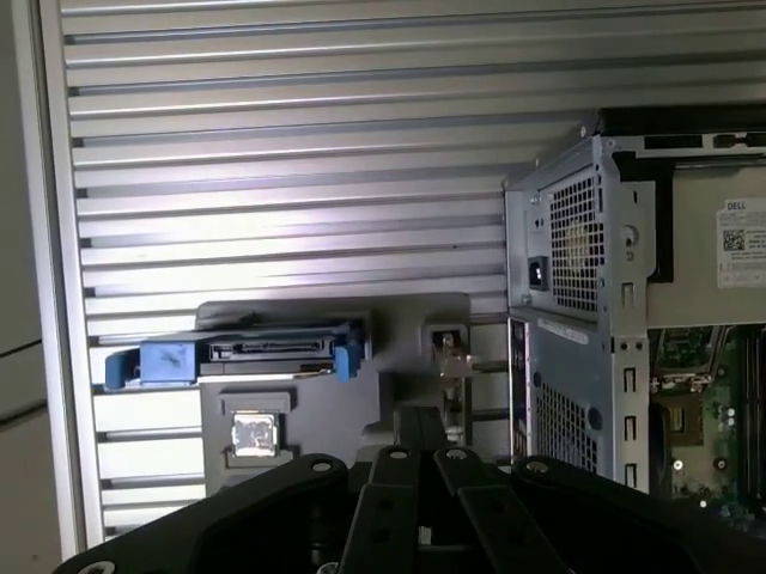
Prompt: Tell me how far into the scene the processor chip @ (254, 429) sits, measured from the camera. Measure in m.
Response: 0.364 m

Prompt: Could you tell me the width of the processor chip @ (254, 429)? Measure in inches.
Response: 1.3 in

